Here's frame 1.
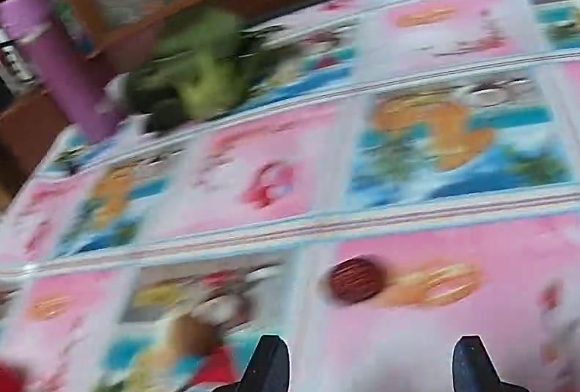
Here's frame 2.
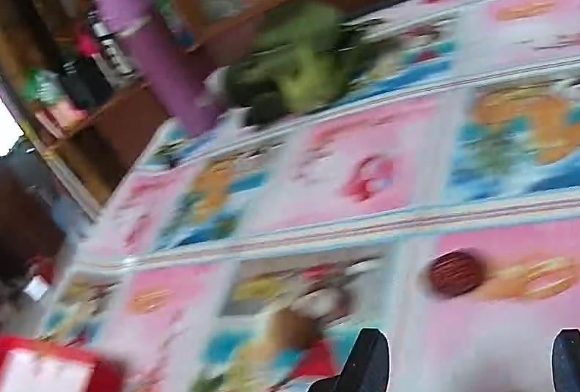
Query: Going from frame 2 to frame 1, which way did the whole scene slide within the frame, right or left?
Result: left
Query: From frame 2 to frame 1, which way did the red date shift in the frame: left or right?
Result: left
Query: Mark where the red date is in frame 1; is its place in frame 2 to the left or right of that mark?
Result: right
